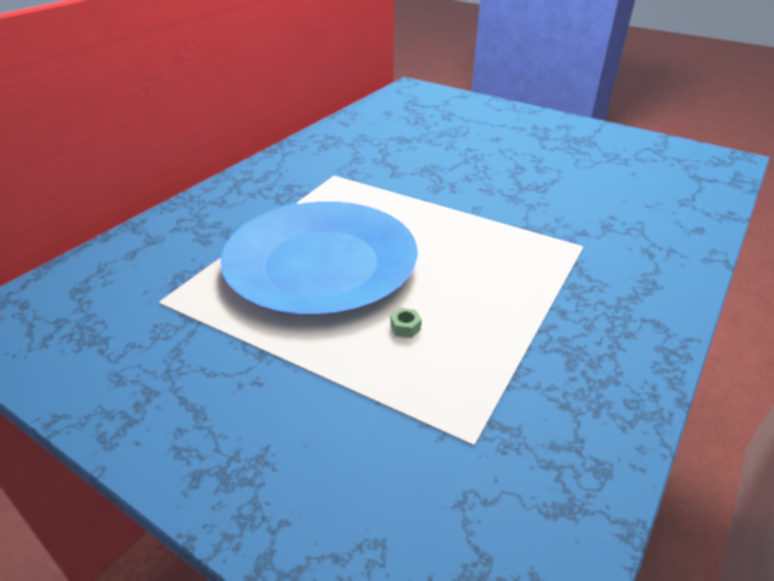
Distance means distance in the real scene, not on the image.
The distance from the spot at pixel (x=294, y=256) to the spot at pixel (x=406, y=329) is 214 mm.
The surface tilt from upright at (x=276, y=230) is 69 degrees.
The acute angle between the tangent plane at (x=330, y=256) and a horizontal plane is 0 degrees.
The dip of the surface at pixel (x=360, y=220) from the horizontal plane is 22 degrees.
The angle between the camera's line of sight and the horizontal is 39 degrees.
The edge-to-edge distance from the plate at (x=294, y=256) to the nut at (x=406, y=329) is 22 mm.
